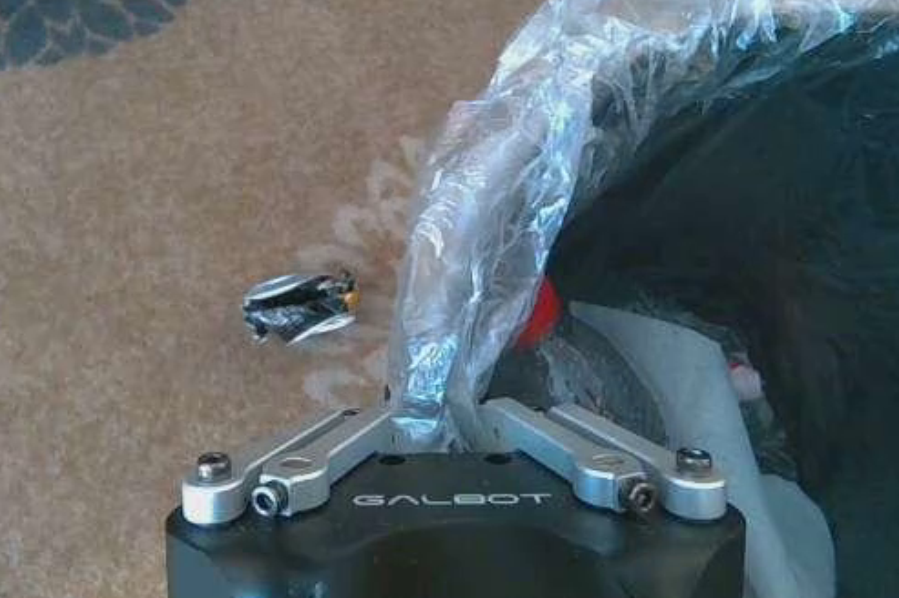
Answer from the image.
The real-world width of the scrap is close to four centimetres.
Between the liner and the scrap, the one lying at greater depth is the scrap.
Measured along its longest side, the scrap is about eight centimetres.
